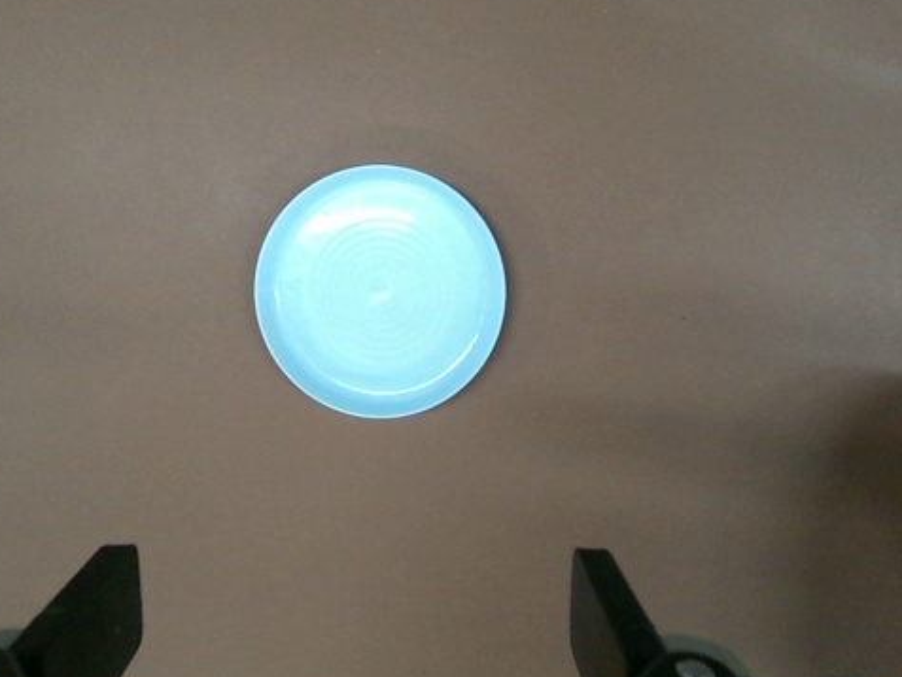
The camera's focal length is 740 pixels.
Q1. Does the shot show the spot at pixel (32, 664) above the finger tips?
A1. No.

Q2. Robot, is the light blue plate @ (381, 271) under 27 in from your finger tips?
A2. Yes.

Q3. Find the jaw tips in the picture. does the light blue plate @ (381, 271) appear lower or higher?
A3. Higher.

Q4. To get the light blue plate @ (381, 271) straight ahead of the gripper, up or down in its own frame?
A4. Up.

